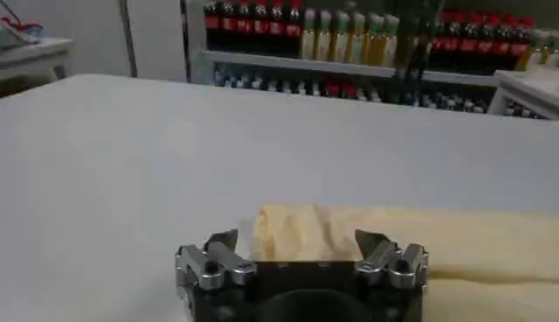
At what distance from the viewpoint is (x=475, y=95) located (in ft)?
4.82

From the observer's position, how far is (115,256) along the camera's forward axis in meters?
0.23

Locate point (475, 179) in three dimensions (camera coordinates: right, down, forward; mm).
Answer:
(258, 20, 379)

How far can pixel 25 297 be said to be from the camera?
0.20 metres

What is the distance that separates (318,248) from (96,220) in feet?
0.66

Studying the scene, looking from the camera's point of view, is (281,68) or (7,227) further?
(281,68)

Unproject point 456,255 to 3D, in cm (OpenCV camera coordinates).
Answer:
(15.6, 8.0, 25.3)

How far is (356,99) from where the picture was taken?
1407mm

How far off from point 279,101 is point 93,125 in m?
0.33

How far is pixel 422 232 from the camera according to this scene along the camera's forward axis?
27.8 cm

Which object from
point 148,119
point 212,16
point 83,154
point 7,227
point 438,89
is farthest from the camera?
point 438,89

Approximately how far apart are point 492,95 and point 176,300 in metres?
1.76

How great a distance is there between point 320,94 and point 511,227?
120.5cm

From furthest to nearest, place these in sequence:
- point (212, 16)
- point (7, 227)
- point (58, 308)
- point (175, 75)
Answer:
point (175, 75), point (212, 16), point (7, 227), point (58, 308)

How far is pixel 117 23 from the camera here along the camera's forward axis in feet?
6.10

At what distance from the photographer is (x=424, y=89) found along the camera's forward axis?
1.51 metres

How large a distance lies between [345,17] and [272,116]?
0.98 meters

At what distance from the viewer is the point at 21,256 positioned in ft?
0.73

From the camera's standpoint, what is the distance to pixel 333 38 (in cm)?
128.4

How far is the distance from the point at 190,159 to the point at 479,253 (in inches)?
12.75

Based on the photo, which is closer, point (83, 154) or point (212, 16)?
point (83, 154)

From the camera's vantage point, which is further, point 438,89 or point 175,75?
point 175,75

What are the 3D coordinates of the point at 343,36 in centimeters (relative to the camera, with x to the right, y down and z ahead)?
(27.8, -56.4, 126.4)
